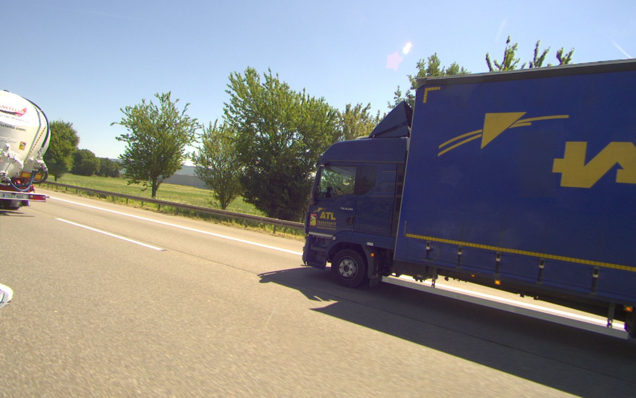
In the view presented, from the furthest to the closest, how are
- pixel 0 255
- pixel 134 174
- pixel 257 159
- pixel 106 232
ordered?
pixel 134 174 → pixel 257 159 → pixel 106 232 → pixel 0 255

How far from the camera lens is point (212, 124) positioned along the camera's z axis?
26.4m

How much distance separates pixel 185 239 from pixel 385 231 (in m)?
6.93

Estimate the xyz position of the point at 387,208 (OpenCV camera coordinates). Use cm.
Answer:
(131, 2, 626)

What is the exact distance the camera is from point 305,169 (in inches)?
848

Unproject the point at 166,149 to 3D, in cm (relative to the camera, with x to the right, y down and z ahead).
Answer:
(-1456, -532, 3111)

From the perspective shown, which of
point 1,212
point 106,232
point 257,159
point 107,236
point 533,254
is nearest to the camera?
point 533,254

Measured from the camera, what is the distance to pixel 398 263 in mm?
6464

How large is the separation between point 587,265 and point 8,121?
13.6 m

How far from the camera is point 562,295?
5.03 meters

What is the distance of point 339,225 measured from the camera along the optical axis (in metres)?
6.84

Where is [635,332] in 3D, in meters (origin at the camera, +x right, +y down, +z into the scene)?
(5.98, 2.27, 6.19)

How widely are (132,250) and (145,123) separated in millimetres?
26440

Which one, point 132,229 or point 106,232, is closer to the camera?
point 106,232

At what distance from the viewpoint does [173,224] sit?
14.7m

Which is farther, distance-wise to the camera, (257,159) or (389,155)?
(257,159)

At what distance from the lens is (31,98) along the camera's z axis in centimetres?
982

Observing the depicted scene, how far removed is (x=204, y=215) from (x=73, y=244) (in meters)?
14.6

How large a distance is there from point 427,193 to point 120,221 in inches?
487

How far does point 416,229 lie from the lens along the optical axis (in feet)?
19.6

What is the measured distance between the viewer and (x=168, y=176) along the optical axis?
32233mm

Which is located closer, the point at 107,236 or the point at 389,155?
the point at 389,155

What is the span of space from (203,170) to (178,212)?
562 cm
